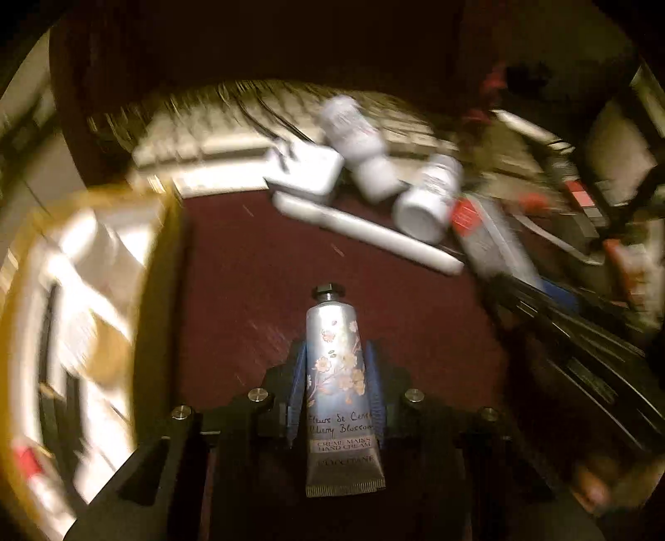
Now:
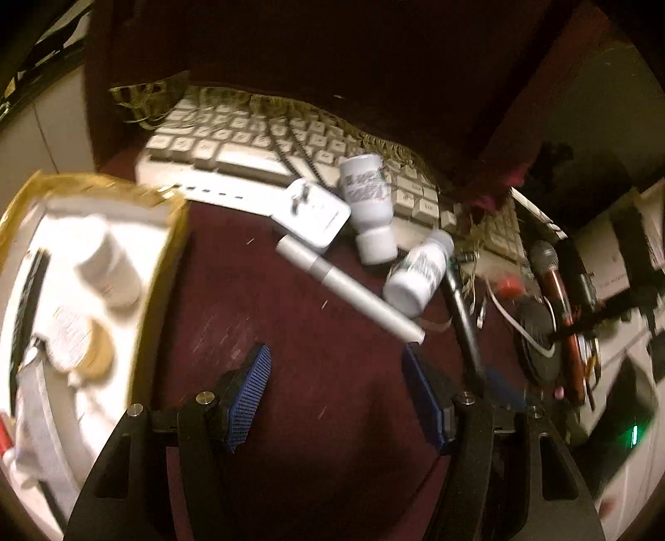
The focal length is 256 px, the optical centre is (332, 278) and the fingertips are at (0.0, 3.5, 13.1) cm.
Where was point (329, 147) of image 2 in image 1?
[307, 112]
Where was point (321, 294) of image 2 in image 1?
[335, 242]
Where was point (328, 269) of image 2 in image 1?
[336, 213]
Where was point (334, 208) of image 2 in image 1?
[322, 155]
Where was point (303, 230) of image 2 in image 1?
[298, 183]
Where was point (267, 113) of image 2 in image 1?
[239, 99]
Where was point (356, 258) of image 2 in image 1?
[361, 200]
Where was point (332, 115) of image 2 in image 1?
[300, 83]
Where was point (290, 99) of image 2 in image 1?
[256, 80]
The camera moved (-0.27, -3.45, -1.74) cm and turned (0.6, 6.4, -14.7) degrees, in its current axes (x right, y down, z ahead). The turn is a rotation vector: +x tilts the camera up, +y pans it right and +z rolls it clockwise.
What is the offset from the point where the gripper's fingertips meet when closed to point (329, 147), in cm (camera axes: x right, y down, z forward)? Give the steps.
Same point in image 1: (307, 112)
Lens distortion: too large to triangulate
Depth by eye ~ 21.2 cm
Right of the camera ~ -0.3 cm
Down from the camera ~ -11.9 cm
From the fingertips = (right, down, depth) - fingertips = (-0.3, -11.9, 21.2) - (0.0, 3.5, 13.1) = (-0.3, -15.4, 8.1) cm
If I closed now, would that point be between the fingertips? no
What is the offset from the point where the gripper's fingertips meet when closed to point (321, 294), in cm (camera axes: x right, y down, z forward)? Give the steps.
Same point in image 1: (335, 242)
Lens distortion: small
With the camera's turn undone = (335, 242) rotated by (-0.6, -6.4, 14.7) degrees = (315, 243)
Disparity in y = 243 - 294 = -51 px
Pixels from centre = 243 - 278 = -35 px
Depth = (focal length * move down - pixels from centre * move ahead) / disparity = (256 * (-3.45) - (-35) * (-1.74)) / (-51) = (-883.2 - 60.9) / (-51) = -944.1 / (-51) = 18.5 cm
Right of the camera = (x - centre x) * depth / focal length = (321 - 332) * 18.5 / 256 = -0.8 cm
Down from the camera = (y - centre y) * depth / focal length = (294 - 278) * 18.5 / 256 = 1.2 cm
From the fingertips = (right, down, depth) - fingertips = (-0.8, 1.2, 18.5) - (0.0, 3.5, 13.1) = (-0.8, -2.3, 5.4) cm
If I closed now, would that point be between the fingertips? no
